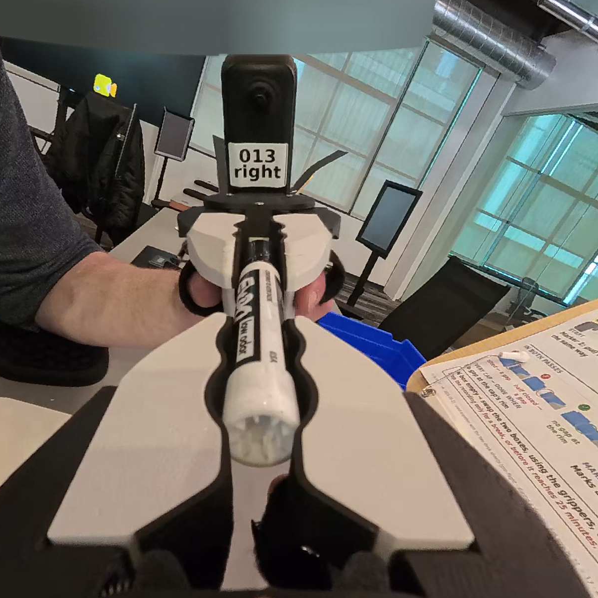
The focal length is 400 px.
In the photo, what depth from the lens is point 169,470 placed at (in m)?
0.069

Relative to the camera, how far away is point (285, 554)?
308mm

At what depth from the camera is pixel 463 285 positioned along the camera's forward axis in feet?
4.875

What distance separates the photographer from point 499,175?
17.447 ft

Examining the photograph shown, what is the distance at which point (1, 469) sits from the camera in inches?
11.33

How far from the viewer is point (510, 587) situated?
0.184 feet

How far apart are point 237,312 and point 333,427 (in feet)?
0.184

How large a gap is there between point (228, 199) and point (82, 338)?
0.856 ft

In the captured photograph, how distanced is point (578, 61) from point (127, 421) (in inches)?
206.97

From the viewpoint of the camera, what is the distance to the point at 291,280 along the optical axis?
0.161 m

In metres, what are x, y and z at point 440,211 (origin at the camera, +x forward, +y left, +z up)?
(5.079, -1.642, 0.997)

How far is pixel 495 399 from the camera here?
12.63 inches

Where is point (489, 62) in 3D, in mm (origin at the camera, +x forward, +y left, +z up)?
(4709, -1945, 2412)

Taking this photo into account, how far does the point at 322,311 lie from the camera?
10.46 inches

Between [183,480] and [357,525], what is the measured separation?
0.101ft

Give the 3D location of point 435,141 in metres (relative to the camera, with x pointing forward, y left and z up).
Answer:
(5.260, -1.599, 1.847)
